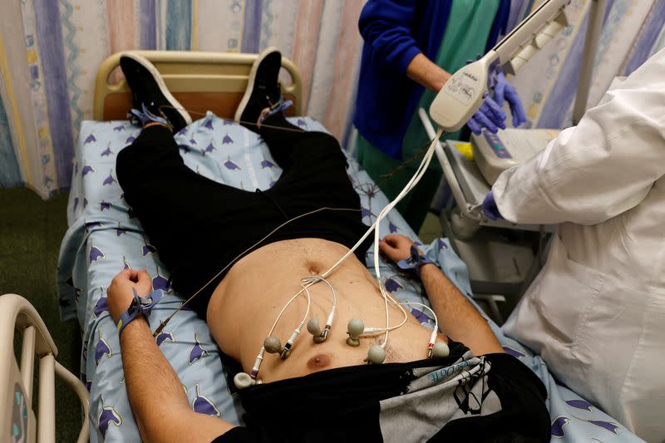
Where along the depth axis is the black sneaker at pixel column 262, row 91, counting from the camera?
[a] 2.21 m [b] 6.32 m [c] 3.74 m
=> [a] 2.21 m
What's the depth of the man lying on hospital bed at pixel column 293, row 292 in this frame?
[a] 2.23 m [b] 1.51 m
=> [b] 1.51 m
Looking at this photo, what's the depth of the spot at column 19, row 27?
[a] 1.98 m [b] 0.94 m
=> [a] 1.98 m
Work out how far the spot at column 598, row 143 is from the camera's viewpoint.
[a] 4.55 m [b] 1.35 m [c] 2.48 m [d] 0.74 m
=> [b] 1.35 m
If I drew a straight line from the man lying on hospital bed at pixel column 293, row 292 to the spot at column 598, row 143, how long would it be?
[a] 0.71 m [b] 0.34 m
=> [a] 0.71 m
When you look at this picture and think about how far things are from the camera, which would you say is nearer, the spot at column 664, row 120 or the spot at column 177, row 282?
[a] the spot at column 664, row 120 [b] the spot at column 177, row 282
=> [a] the spot at column 664, row 120
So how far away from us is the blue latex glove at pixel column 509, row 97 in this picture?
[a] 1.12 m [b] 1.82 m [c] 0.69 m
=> [b] 1.82 m
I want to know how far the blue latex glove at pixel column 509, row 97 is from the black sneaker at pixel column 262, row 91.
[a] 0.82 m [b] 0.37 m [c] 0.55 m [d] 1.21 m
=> [a] 0.82 m
